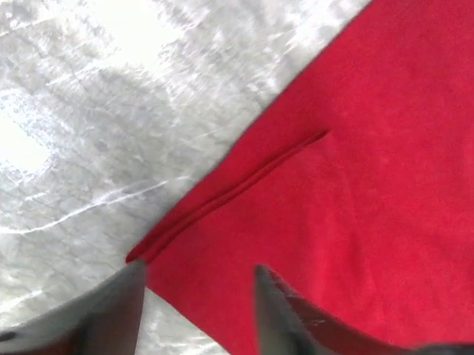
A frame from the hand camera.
Query: With 16 centimetres more along my pointing direction, would I still be short of the red cloth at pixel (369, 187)? Reply YES or NO.
Result: NO.
Query: My fingers vs the red cloth: how far apart, left to right (centimeters)? No need to be exact.
Result: For the red cloth: 11 centimetres right.
